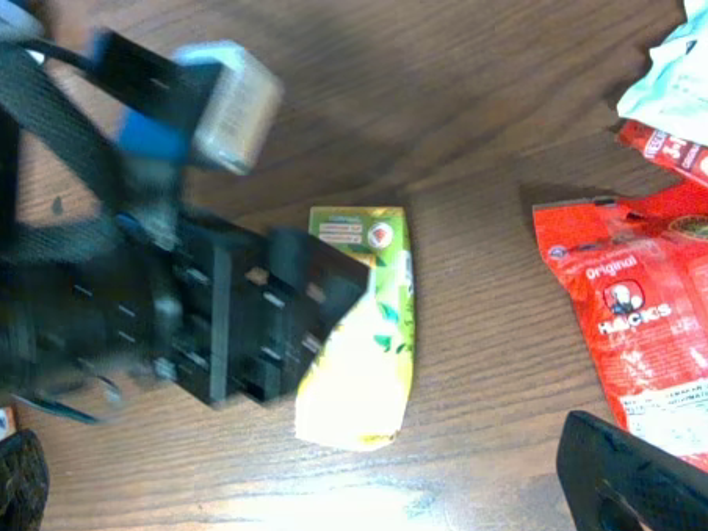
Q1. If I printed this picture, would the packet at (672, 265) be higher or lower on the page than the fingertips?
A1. Higher.

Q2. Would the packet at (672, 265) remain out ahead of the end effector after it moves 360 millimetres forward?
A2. No.

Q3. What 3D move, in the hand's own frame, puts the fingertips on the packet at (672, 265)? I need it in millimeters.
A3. 189 millimetres to the right, 26 millimetres down and 160 millimetres forward.

